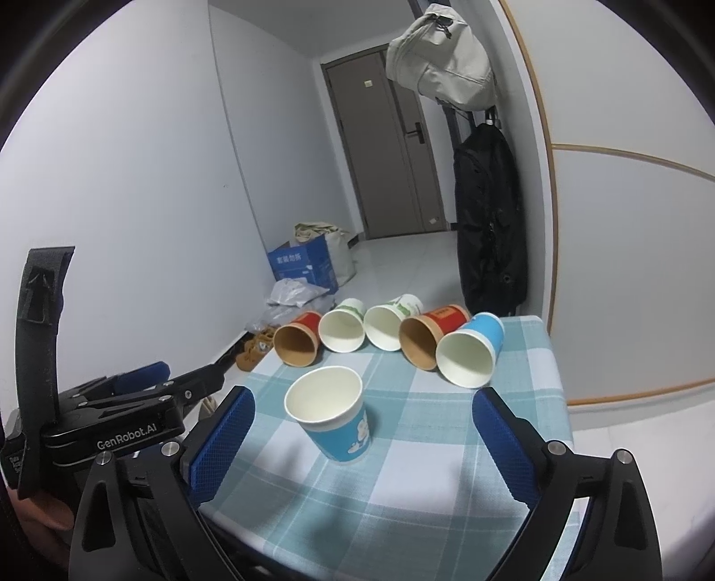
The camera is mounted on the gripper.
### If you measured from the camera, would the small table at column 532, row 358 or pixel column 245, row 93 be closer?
the small table at column 532, row 358

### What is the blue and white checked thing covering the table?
A tablecloth.

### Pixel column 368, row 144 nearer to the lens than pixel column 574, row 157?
no

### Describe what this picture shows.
A gripper with two dark jaws reaches over a table with a checked cloth, where one paper cup stands upright and five more lie on their sides, with bags and a door in the background.

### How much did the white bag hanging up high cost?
I can't tell the bag's price from the photo.

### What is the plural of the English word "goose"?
Geese.

